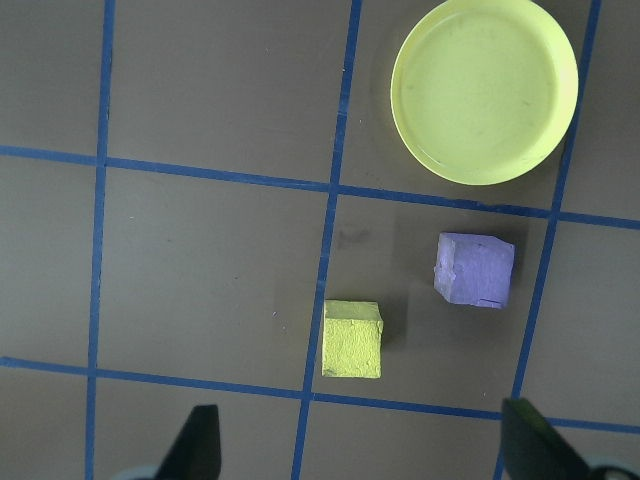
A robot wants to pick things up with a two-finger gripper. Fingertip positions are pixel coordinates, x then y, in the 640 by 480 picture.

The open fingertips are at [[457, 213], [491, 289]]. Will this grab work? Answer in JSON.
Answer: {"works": false, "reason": "finger_hits_object"}

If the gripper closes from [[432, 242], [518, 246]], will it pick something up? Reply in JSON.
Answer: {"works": true}

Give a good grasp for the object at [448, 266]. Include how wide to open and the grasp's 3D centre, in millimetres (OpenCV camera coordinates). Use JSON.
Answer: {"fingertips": [[438, 296], [508, 238]], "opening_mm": 90, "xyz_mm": [150, 29, 467]}

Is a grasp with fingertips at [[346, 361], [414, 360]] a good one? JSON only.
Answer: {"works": false, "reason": "finger_hits_object"}

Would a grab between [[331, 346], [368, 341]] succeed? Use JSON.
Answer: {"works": false, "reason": "too_narrow"}

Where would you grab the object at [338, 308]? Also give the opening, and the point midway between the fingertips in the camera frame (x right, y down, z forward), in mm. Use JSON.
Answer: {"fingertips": [[313, 337], [387, 338]], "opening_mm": 77, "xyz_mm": [28, 103, 480]}

